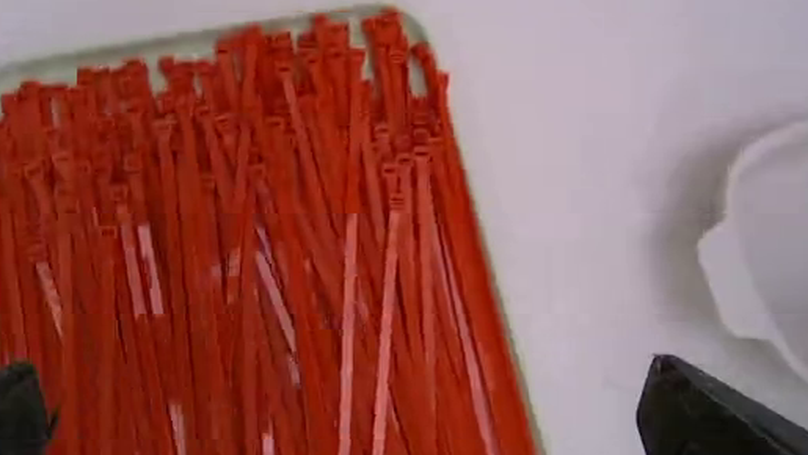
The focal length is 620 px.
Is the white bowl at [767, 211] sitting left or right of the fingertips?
Right
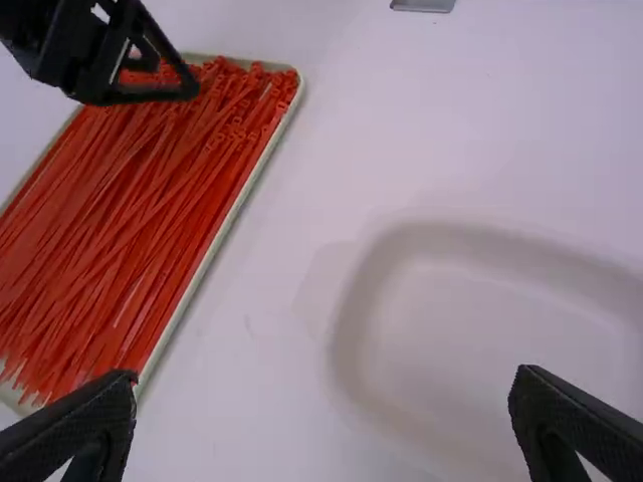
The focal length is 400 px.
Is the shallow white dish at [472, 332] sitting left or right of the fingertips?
Right
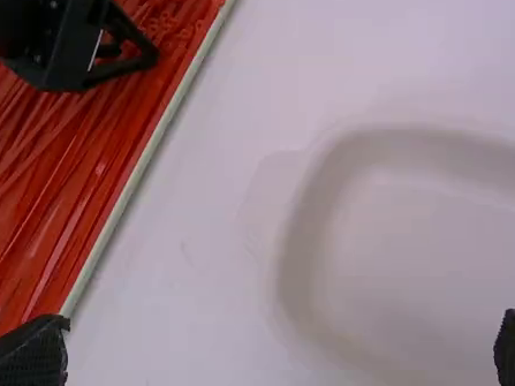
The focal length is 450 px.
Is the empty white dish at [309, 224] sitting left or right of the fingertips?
Right
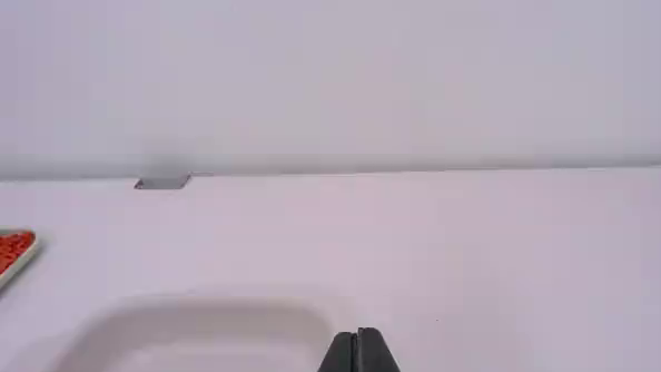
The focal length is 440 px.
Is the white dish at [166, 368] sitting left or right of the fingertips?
Left
